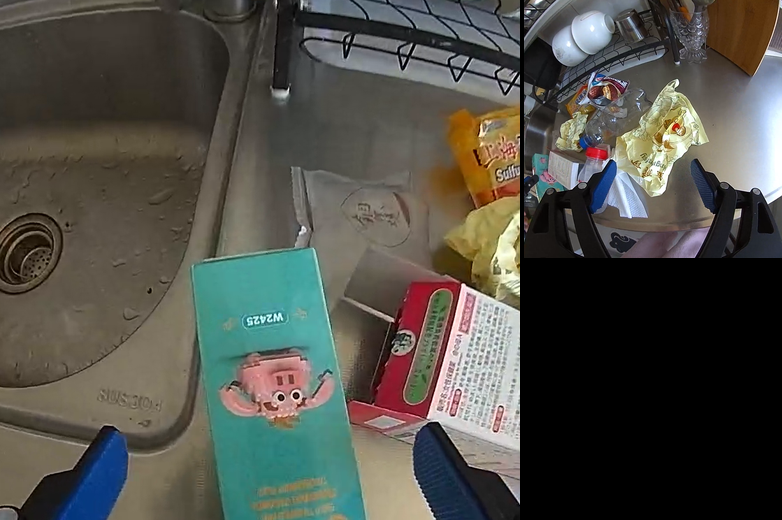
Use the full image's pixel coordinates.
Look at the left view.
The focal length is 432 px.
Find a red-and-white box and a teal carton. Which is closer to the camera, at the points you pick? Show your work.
Red-and-white box: pixel (505, 381), depth ≈ 14.9 cm
Teal carton: pixel (284, 426), depth ≈ 11.8 cm
Comparison: 11.8 < 14.9
Answer: teal carton
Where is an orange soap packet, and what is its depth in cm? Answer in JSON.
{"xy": [511, 154], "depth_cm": 22.1}
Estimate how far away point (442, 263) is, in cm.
22.8
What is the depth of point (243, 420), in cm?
11.9
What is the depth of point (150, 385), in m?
0.209
